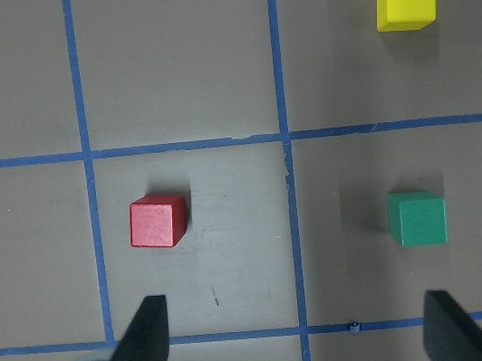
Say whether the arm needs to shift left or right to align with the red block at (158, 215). left
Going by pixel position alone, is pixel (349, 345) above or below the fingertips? below
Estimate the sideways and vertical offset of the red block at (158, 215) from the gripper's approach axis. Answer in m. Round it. left: 0.12 m, down: 0.04 m
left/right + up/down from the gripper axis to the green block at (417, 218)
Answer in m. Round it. right: 0.15 m, down: 0.05 m
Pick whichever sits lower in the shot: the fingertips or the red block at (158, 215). the fingertips
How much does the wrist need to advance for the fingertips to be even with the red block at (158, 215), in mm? about 290 mm
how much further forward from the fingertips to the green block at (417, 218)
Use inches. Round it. about 11 in
